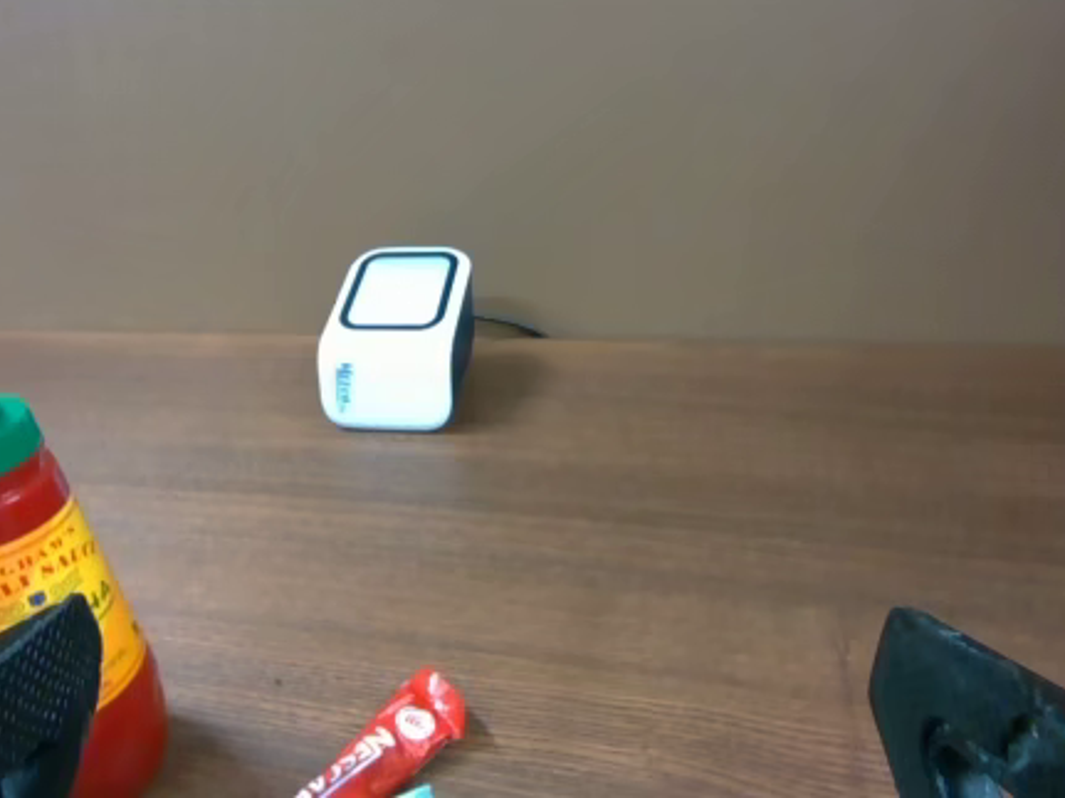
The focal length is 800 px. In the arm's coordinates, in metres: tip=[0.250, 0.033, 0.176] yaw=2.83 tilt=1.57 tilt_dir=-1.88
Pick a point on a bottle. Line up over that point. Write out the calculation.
Bottle: at (8, 549)
Where the gripper would land: below the image
Offset right in the image ≈ -0.152 m
Offset up in the image ≈ 0.121 m
Image right, in the arm's axes = (cos(yaw), sin(yaw)) = (cos(2.83), sin(2.83)) = (-0.952, 0.307)
Image up, in the arm's axes = (-sin(yaw), cos(yaw)) = (-0.307, -0.952)
Move = offset right · image right + offset up · image up = -0.152 · (-0.952, 0.307) + 0.121 · (-0.307, -0.952) = (0.108, -0.162) m
Goal = tip + move = (0.250, 0.033) + (0.108, -0.162) = (0.358, -0.129) m
Distance to move = √(0.108² + (-0.162)²) = 0.195 m
Lined up already (within 0.02 m)? 0.195 ≥ 0.02, so no
